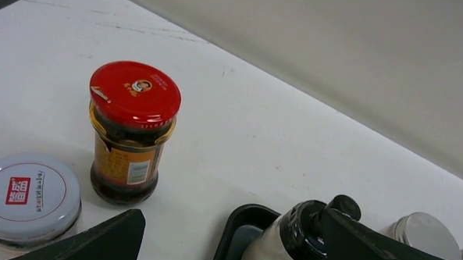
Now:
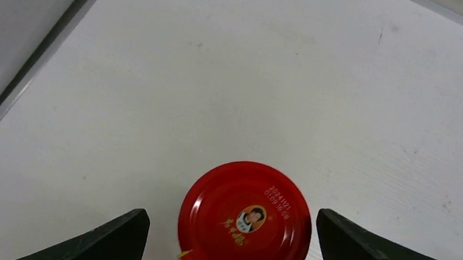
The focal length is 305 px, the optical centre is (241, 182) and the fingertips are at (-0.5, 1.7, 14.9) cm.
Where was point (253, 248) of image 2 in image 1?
[143, 99]
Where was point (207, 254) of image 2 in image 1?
[112, 95]
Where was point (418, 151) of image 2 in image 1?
[255, 136]
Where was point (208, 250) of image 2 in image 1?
[112, 93]
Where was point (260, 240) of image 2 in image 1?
[147, 96]
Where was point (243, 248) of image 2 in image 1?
[136, 98]
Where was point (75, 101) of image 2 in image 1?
out of view
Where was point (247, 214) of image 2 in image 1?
[139, 83]
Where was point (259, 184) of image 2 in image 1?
[147, 71]
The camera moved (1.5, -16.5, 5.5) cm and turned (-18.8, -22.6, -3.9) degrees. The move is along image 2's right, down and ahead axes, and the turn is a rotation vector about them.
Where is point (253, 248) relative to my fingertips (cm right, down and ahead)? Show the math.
Match in image 1: (143, 99)
Lens distortion: small
Without the rotation = (143, 99) rotated by (18.8, 22.6, 3.9) degrees = (272, -21)
Disparity in y = -21 - 248 = -269 px
Pixels from centre = -21 - 182 = -203 px
Depth = (focal length * move down - pixels from centre * move ahead) / disparity = (305 * (-16.5) - (-203) * 5.5) / (-269) = (-5032.5 - (-1116.5)) / (-269) = -3916 / (-269) = 14.6 cm
Right of the camera = (x - centre x) * depth / focal length = (253 - 241) * 14.6 / 305 = 0.6 cm
Down from the camera = (y - centre y) * depth / focal length = (248 - 182) * 14.6 / 305 = 3.2 cm
From the fingertips = (right, down, depth) - fingertips = (0.6, 3.2, 14.6) - (-0.5, 1.7, 14.9) = (1.1, 1.5, -0.3) cm
Between the fingers? yes
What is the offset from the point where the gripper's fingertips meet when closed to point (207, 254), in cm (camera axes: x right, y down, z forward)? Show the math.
Match in image 1: (112, 95)
Lens distortion: small
Without the rotation = (112, 95) rotated by (18.8, 22.6, 3.9) degrees = (241, -22)
Disparity in y = -22 - 254 = -276 px
Pixels from centre = -22 - 182 = -204 px
Depth = (focal length * move down - pixels from centre * move ahead) / disparity = (305 * (-16.5) - (-204) * 5.5) / (-276) = (-5032.5 - (-1122)) / (-276) = -3910.5 / (-276) = 14.2 cm
Right of the camera = (x - centre x) * depth / focal length = (207 - 241) * 14.2 / 305 = -1.6 cm
Down from the camera = (y - centre y) * depth / focal length = (254 - 182) * 14.2 / 305 = 3.4 cm
From the fingertips = (right, down, depth) - fingertips = (-1.6, 3.4, 14.2) - (-0.5, 1.7, 14.9) = (-1.1, 1.7, -0.7) cm
Between the fingers? yes
